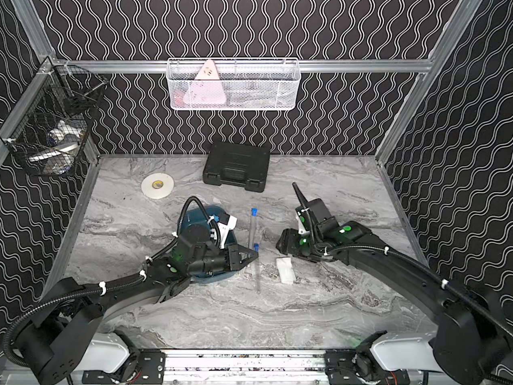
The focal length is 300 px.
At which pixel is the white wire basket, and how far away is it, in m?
(194, 84), 0.924 m
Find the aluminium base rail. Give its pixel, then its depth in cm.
(291, 363), 77.2 cm
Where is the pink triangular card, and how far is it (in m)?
(207, 88), 0.880 m
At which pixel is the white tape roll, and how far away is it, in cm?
(157, 185), 113.5 cm
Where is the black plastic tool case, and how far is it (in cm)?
(247, 166), 113.1 cm
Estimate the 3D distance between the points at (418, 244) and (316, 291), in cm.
44.1
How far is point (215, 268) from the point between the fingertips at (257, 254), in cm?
12.8
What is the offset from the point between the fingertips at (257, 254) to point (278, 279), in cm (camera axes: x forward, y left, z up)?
11.9, -7.8, -10.1
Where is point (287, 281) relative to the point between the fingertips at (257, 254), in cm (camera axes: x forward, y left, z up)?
11.8, -10.4, -10.7
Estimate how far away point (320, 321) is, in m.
0.840
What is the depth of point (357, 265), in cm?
57.9
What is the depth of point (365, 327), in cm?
83.0
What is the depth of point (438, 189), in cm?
92.1
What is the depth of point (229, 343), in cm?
80.1
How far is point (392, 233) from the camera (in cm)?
101.3
